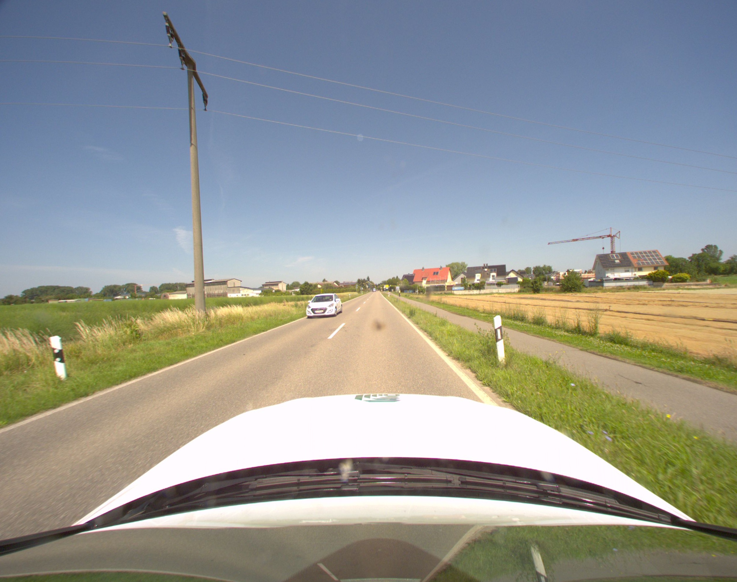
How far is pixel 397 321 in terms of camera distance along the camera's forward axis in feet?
43.0

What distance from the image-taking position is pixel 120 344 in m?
9.02

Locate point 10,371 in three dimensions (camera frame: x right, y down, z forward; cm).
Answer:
(-812, 181, 616)

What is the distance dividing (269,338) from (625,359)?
10.4m

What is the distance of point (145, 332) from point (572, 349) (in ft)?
48.0

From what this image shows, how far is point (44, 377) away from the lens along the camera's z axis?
553 cm

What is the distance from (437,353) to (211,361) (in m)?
5.40

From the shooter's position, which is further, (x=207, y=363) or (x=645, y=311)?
(x=645, y=311)

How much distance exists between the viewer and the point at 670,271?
7510cm

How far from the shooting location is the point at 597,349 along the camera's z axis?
26.5 feet

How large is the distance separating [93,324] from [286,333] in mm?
6989

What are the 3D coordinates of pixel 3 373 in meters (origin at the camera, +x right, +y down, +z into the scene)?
(-7.42, 1.67, 5.52)

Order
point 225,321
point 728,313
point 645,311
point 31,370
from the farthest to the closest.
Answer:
point 645,311 → point 728,313 → point 225,321 → point 31,370

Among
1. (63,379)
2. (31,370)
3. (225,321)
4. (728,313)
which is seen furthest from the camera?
(728,313)

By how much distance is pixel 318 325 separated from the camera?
12.6 m

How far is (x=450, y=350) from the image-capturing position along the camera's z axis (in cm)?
649

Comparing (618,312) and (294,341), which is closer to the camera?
(294,341)

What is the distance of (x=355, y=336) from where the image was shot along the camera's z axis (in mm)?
9133

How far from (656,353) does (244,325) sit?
14.9 meters

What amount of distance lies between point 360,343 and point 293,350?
183 centimetres

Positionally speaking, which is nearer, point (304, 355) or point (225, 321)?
point (304, 355)

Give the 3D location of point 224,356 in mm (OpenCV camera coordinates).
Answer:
(-3856, 1697, 7106)

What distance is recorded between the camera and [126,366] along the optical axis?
5.84 meters
